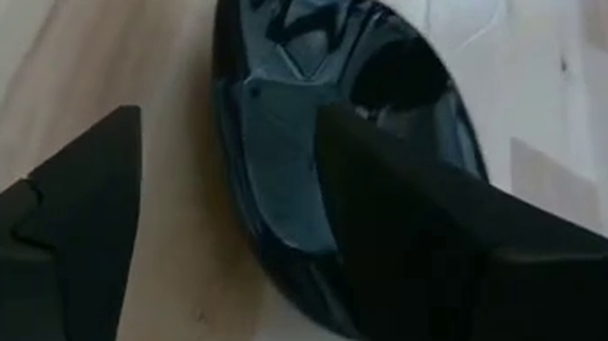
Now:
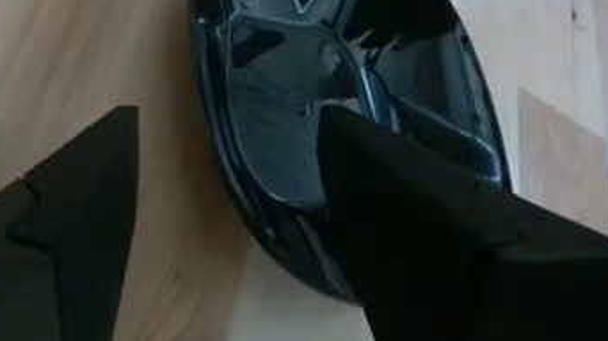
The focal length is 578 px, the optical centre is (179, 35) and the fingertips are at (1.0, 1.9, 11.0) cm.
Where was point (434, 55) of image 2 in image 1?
[428, 112]
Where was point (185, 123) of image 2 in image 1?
[206, 177]
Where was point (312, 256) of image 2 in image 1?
[321, 298]
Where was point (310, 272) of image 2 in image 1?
[320, 316]
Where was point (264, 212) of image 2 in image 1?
[278, 257]
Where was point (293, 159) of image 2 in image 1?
[304, 207]
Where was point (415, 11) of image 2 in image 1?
[412, 72]
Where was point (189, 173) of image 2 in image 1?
[211, 227]
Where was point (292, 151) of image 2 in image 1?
[303, 200]
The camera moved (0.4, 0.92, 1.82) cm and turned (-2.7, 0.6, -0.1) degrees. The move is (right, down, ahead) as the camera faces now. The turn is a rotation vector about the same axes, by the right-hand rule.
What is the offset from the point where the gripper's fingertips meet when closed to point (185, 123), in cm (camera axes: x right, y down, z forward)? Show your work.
Same point in image 1: (206, 177)
Lens distortion: small
Corrected for the turn = (206, 177) rotated by (2.7, -0.6, 0.1) degrees = (199, 148)
Parallax in y = 148 - 123 = 25 px
Pixels from centre = 148 - 35 = 113 px
Depth = (focal length · move down - pixels from centre · move ahead) / parallax = (578 · 0.92 - 113 · 1.82) / 25 = (531.76 - 205.66) / 25 = 326.1 / 25 = 13.0 cm
Right of the camera = (x - centre x) · depth / focal length = (185 - 179) · 13.0 / 578 = 0.1 cm
Down from the camera = (y - centre y) · depth / focal length = (123 - 35) · 13.0 / 578 = 2.0 cm
Offset = (right, down, depth) - fingertips = (0.1, 2.0, 13.0) - (1.0, 1.9, 11.0) = (-0.9, 0.1, 2.0) cm
Between the fingers? no
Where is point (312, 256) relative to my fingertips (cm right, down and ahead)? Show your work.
Same point in image 1: (321, 298)
Lens distortion: small
Corrected for the turn = (321, 298) rotated by (2.7, -0.6, 0.1) degrees = (311, 265)
Parallax in y = 265 - 256 = 9 px, too small to triangulate
Estimated depth ≈ 10.5 cm
Right of the camera = (x - centre x) · depth / focal length = (312 - 179) · 10.5 / 578 = 2.4 cm
Down from the camera = (y - centre y) · depth / focal length = (256 - 35) · 10.5 / 578 = 4.0 cm
Offset = (right, down, depth) - fingertips = (2.4, 4.0, 10.5) - (1.0, 1.9, 11.0) = (1.4, 2.1, -0.5) cm
Between the fingers? no
